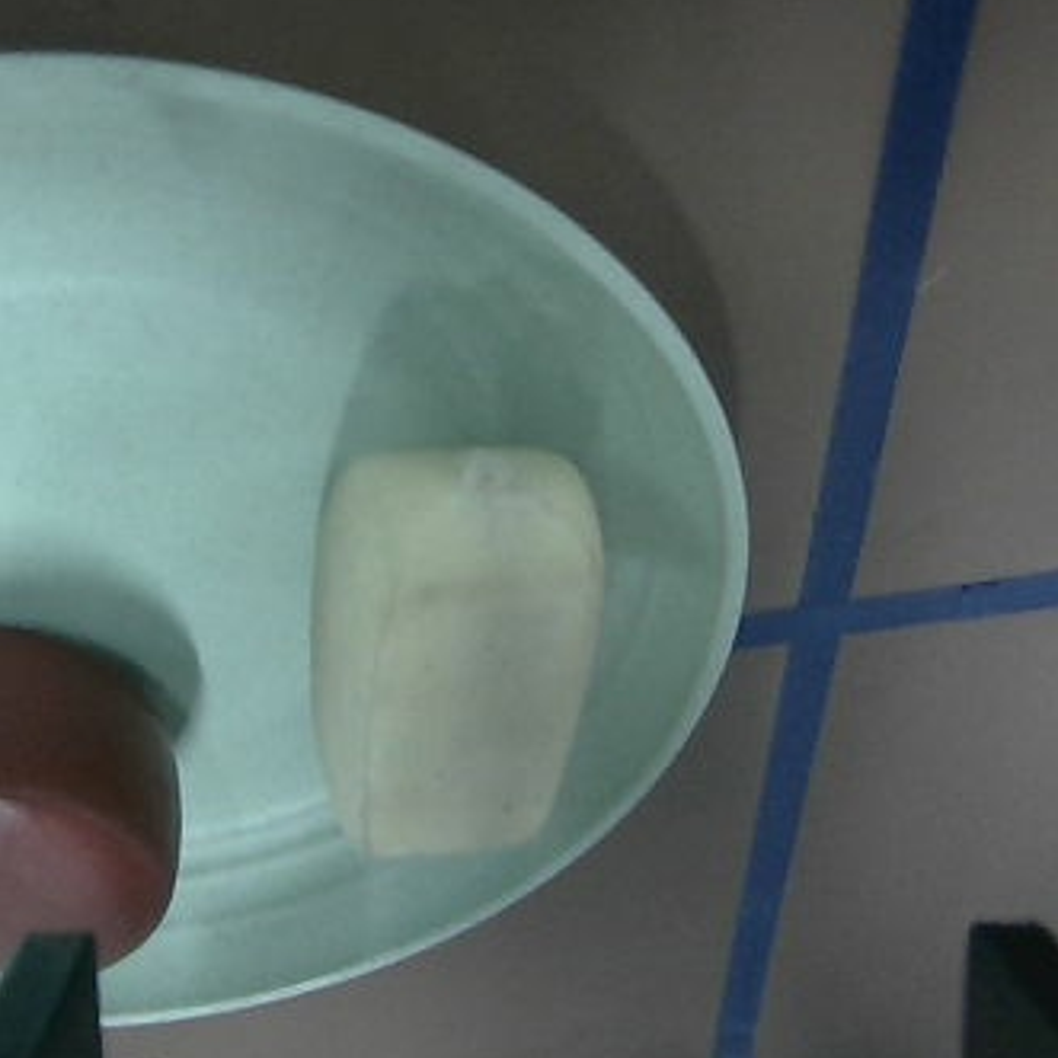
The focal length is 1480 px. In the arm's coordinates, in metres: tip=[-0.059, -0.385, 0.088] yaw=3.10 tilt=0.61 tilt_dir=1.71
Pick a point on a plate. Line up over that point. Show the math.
Plate: at (20, 340)
Spot straight below the gripper: (451, 623)
Gap right in the picture: about -0.055 m
Gap up in the picture: about 0.026 m
Picture right, in the arm's axes = (cos(yaw), sin(yaw)) = (cos(3.10), sin(3.10)) = (-0.999, 0.042)
Picture up, in the arm's axes = (-sin(yaw), cos(yaw)) = (-0.042, -0.999)
Move = gap right * picture right + gap up * picture up = -0.055 * (-0.999, 0.042) + 0.026 * (-0.042, -0.999) = (0.054, -0.028) m
New position = tip + move = (-0.059, -0.385) + (0.054, -0.028) = (-0.005, -0.413) m
Distance to move = sqrt(0.054^2 + (-0.028)^2) = 0.061 m
Lined up to begin with (within 0.02 m)? 0.061 >= 0.02, so no
